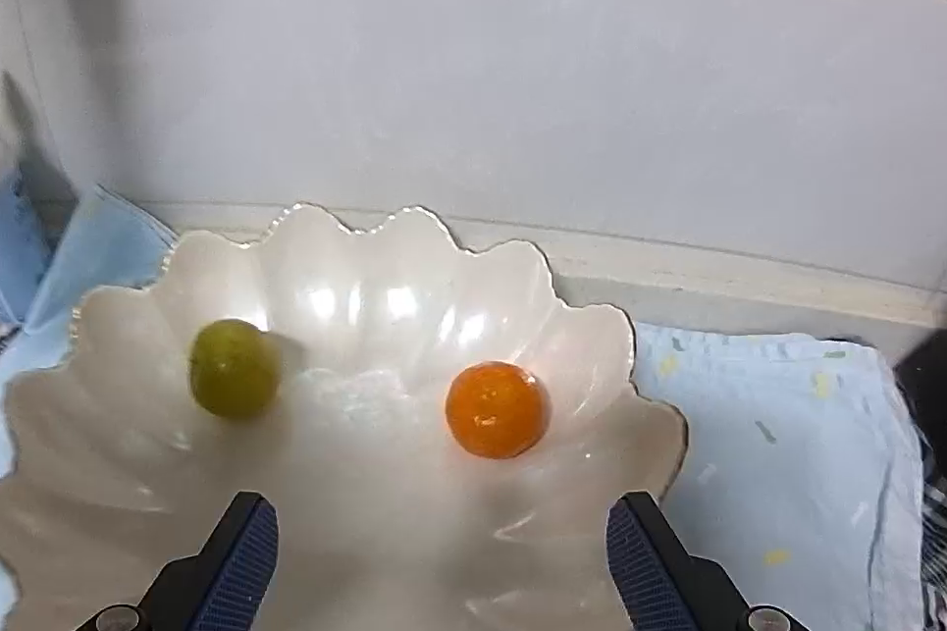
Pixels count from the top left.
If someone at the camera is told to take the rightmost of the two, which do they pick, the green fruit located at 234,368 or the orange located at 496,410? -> the orange
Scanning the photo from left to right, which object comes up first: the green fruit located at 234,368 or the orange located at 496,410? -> the green fruit
